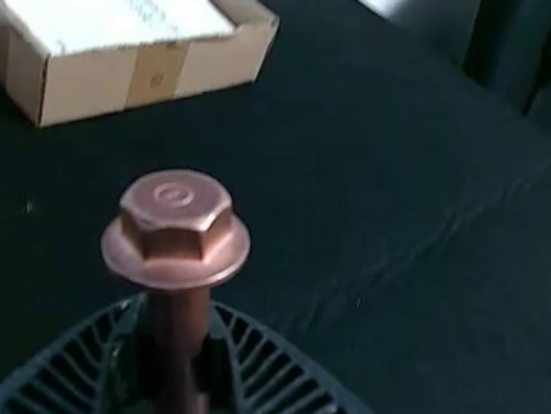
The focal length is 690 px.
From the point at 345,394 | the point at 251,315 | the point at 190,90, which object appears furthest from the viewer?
the point at 190,90

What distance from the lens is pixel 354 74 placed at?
23.25 inches

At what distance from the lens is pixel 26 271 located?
0.331m

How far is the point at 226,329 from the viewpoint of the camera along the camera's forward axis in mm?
114

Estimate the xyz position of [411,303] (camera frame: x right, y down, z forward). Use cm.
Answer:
(7.9, 5.6, 40.2)

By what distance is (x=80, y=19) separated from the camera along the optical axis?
433mm

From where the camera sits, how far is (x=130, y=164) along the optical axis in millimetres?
413

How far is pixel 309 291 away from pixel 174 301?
0.279 metres

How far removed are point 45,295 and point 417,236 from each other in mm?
239

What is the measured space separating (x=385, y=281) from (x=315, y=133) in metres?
0.140

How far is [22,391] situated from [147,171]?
32.1 centimetres

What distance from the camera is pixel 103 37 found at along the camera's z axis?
1.399 ft

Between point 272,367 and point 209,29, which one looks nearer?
point 272,367

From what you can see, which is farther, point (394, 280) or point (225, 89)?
point (225, 89)

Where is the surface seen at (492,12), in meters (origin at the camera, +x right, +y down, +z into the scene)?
(0.236, -0.211, 0.764)

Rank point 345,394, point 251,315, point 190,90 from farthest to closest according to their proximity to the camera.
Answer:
point 190,90
point 251,315
point 345,394

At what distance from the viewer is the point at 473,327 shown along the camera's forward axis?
0.404 m

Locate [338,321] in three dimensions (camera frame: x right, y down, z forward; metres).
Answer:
(0.034, 0.062, 0.373)

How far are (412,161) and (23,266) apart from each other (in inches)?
11.70

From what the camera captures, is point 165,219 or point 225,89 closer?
point 165,219

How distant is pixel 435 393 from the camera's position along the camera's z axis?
35.8 cm

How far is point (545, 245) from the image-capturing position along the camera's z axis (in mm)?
490

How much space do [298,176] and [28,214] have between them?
0.178 m
